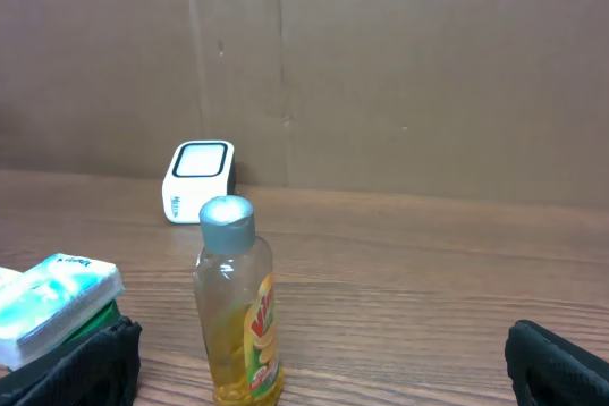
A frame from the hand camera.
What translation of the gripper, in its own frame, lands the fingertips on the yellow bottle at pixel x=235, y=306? 58 millimeters left, 76 millimeters down, 101 millimeters forward
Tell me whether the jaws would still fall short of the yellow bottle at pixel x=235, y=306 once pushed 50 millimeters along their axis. Yes
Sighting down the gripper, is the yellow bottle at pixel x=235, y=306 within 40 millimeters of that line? No
